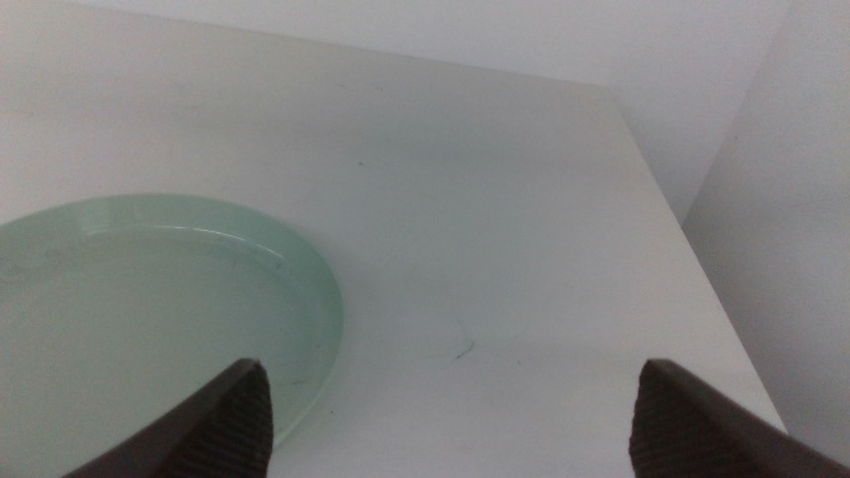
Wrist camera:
* **the mint-green bowl near 148,319 distance from fingertips:** 21.7 centimeters
